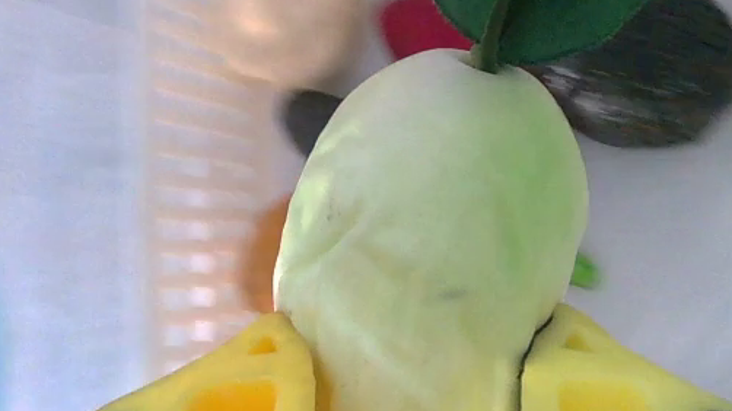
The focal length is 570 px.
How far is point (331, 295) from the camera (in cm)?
7.7
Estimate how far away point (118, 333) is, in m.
0.34
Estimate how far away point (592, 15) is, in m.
0.07
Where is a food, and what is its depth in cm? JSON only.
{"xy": [426, 260], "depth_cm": 7.3}
